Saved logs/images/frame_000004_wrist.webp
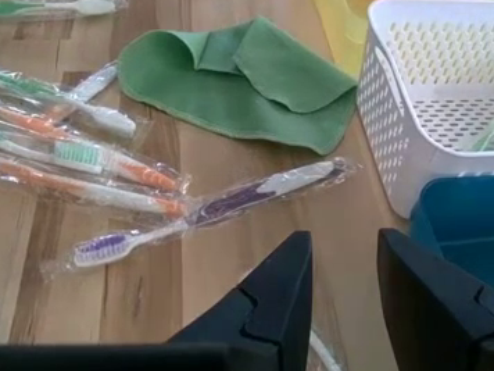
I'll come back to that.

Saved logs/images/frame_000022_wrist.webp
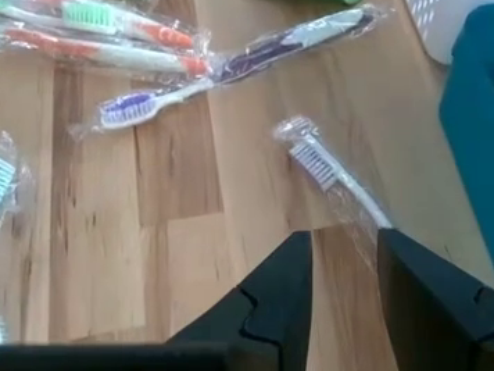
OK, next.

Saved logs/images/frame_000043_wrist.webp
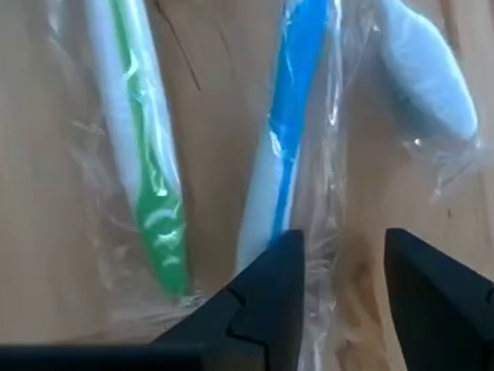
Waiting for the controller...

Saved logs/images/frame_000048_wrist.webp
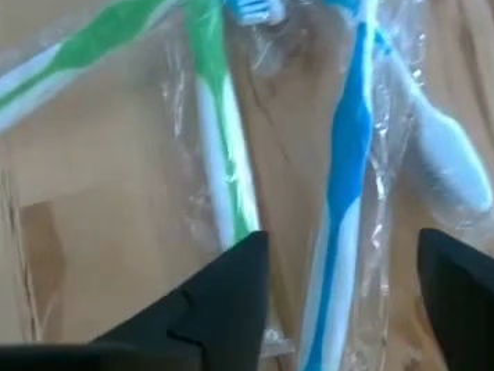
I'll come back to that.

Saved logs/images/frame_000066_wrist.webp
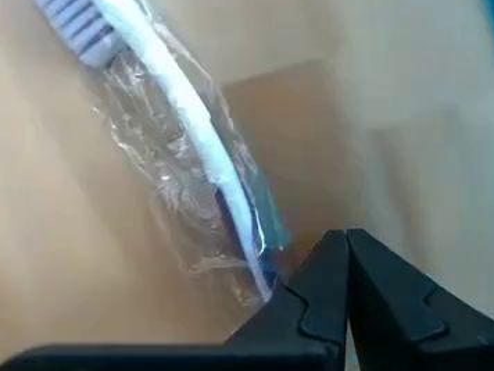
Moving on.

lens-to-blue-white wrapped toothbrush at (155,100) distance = 4 inches
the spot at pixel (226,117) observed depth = 4 inches
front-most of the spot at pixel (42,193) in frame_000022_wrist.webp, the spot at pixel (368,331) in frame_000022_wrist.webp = The spot at pixel (368,331) in frame_000022_wrist.webp
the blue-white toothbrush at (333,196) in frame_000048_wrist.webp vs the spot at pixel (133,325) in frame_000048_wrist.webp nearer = The spot at pixel (133,325) in frame_000048_wrist.webp
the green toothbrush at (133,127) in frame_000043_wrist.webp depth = 4 inches
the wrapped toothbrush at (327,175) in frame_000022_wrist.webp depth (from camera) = 9 inches
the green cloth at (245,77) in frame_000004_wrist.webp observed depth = 14 inches
